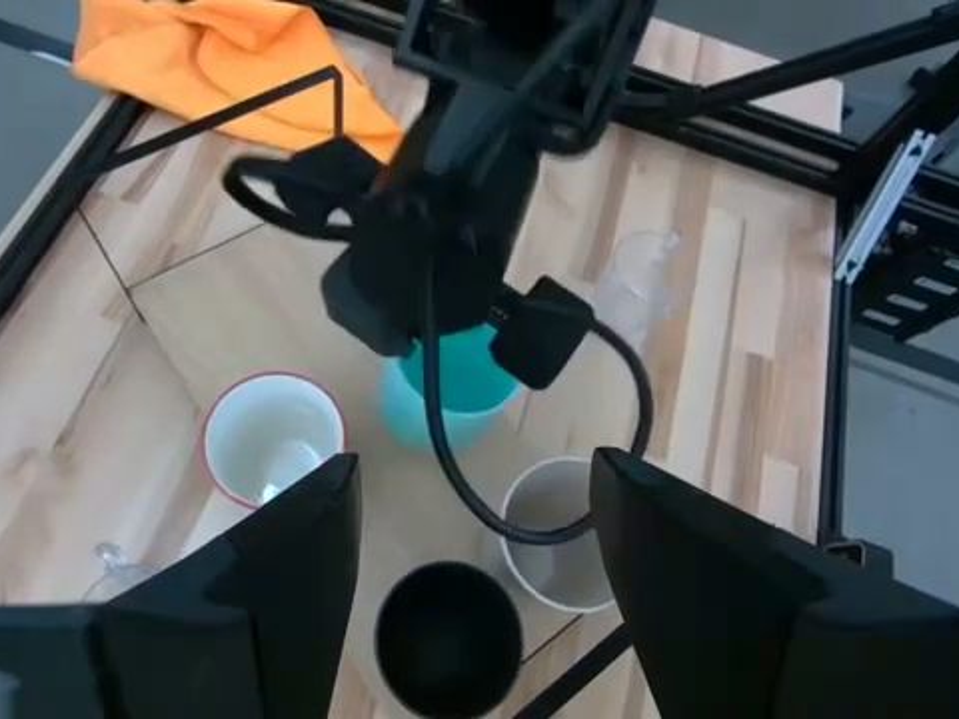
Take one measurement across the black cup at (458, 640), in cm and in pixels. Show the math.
Physical size ~ 7.5 cm
Edge pixels: (376, 640), (520, 640)
Size in the image = 520 - 376 = 144 px
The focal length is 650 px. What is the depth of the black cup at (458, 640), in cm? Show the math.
Depth = focal length * physical size / size in the image = 650 * 7.5 / 144 = 33.9 cm
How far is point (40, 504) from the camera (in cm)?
49.1
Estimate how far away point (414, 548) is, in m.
0.47
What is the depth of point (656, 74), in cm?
73.3
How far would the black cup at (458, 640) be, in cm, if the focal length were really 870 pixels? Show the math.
Depth = focal length * physical size / size in the image = 870 * 7.5 / 144 = 45.3 cm
